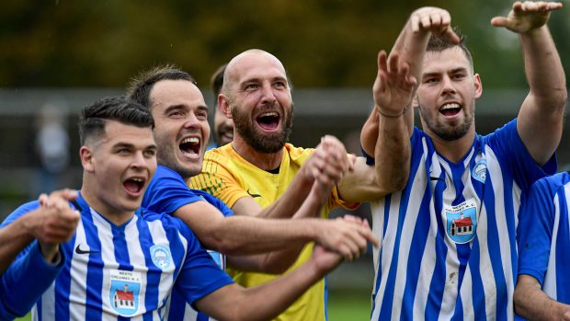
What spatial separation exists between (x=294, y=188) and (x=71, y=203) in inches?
43.5

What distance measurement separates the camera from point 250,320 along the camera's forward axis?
10.2 m

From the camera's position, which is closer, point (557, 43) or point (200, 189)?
point (200, 189)

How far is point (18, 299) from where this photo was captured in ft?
30.4

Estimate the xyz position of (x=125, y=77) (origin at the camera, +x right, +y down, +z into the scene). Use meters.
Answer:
(-3.27, -1.69, 42.87)

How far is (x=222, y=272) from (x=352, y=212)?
21.9 metres

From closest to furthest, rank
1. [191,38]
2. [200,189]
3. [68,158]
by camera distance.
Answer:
[200,189], [68,158], [191,38]

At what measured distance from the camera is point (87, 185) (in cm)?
1034

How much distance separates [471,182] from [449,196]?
0.49 ft

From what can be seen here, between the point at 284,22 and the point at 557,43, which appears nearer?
the point at 284,22

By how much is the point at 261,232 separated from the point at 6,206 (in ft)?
80.8

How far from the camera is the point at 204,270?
10578mm

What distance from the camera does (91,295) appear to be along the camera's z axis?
9.87 metres

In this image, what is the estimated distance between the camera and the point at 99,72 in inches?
1747

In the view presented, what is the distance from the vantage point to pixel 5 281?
9336 millimetres

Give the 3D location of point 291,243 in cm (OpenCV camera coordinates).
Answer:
(3, 39, 979)

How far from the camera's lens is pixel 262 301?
10.1 meters

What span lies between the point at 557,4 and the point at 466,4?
1584 inches

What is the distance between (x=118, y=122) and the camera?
33.8 feet

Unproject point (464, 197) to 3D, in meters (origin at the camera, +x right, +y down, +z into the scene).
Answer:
(0.99, 0.20, 11.48)

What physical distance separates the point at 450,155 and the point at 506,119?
981 inches

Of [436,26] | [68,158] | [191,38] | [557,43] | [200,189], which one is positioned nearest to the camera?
[436,26]

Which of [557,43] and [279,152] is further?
[557,43]
